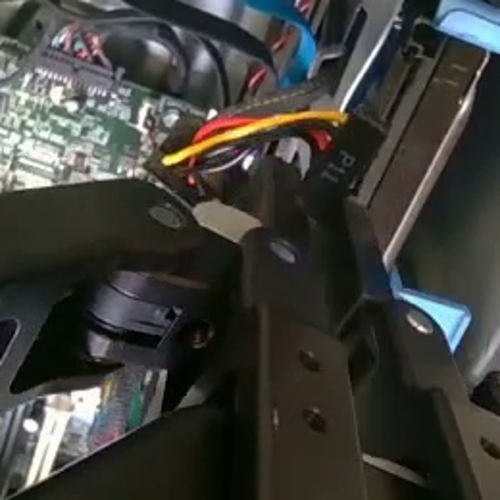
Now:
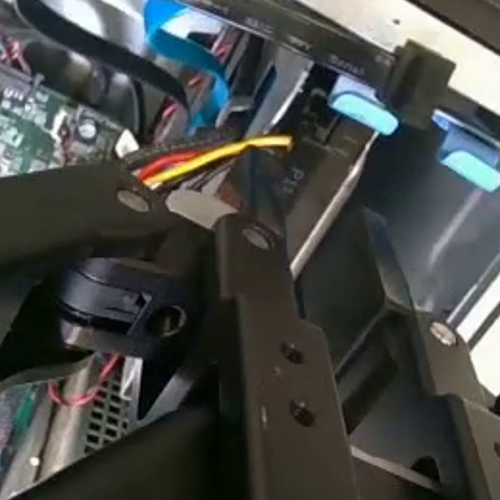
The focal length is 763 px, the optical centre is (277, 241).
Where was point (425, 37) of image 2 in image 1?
out of view
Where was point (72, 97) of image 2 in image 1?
[154, 88]
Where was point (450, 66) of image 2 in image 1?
out of view
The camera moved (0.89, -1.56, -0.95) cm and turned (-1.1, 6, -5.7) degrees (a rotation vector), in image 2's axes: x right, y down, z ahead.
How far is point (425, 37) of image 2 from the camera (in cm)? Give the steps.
Match in image 1: out of view, so can't triangulate
Estimated depth ≈ 15.9 cm
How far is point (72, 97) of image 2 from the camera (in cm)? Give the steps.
Match in image 1: (154, 88)
Lens distortion: small
Corrected for the turn = (154, 88) rotated by (1.1, -6, 5.7) degrees = (87, 53)
Shift in y = 53 - 97 = -44 px
Pixels from centre = 53 - 241 = -188 px
Depth = (focal length · move down - pixels from centre · move ahead) / shift = (763 · (-1.56) - (-188) · (-0.95)) / (-44) = (-1190.28 - 178.6) / (-44) = -1368.88 / (-44) = 31.1 cm
